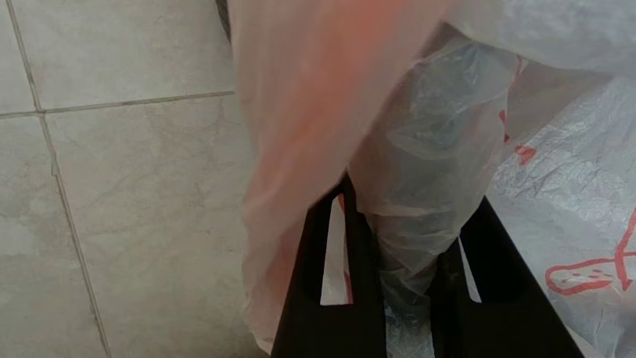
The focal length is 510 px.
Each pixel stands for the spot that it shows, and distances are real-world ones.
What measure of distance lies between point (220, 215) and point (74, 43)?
0.166 metres

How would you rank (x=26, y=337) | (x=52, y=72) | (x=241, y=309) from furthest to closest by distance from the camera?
(x=241, y=309) → (x=26, y=337) → (x=52, y=72)

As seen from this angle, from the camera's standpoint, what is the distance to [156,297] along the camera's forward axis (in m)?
0.437

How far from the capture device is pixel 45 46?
32.7cm

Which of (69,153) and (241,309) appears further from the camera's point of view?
(241,309)

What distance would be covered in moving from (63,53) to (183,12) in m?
0.080

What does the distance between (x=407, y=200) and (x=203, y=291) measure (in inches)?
15.16

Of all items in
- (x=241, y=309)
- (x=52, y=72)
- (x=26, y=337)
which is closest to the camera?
(x=52, y=72)

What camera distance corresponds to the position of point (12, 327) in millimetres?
407

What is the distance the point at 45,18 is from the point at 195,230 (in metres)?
0.187

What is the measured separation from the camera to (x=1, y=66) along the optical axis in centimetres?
32.4

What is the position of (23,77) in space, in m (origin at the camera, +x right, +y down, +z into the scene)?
(-0.187, -0.065, 0.331)

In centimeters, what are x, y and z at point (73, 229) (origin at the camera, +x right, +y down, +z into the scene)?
(-18.2, 3.8, 38.7)

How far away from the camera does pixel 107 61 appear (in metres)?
0.342

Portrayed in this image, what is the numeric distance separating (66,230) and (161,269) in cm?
7.9

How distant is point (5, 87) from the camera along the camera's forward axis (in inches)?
13.00

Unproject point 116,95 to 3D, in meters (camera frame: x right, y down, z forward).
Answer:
(-0.138, -0.057, 0.354)

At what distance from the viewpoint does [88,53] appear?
0.337 m

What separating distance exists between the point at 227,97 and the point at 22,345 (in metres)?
0.259

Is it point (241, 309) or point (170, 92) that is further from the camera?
point (241, 309)

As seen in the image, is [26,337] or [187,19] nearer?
[187,19]

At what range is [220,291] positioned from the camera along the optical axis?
1.498 ft

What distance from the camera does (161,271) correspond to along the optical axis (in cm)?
42.8
